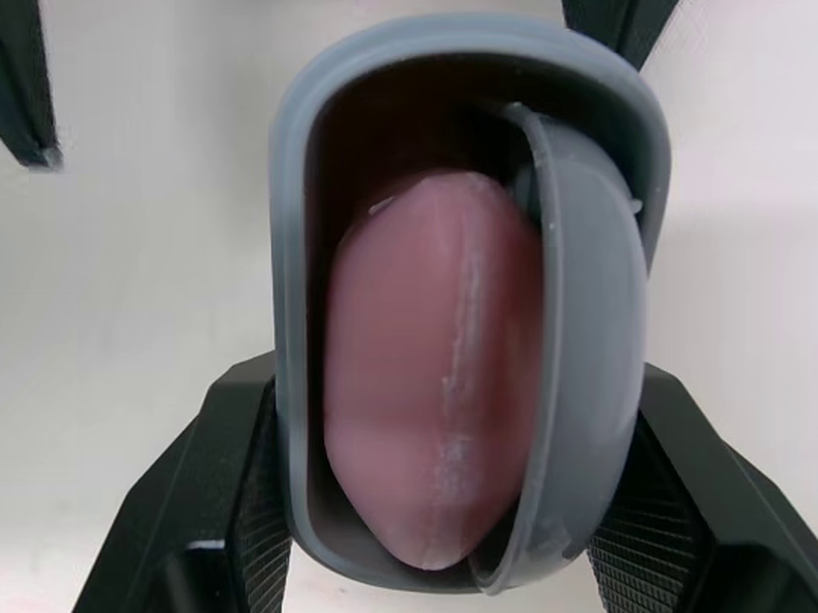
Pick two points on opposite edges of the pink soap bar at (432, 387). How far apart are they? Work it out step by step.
Real span ~ 4.4 cm
Edges: (423, 568), (443, 172)
Span in the image = sqrt((443 - 423)**2 + (568 - 172)**2) = 397 px
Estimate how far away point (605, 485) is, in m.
0.06
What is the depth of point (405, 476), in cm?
6.2
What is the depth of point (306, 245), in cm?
6.1
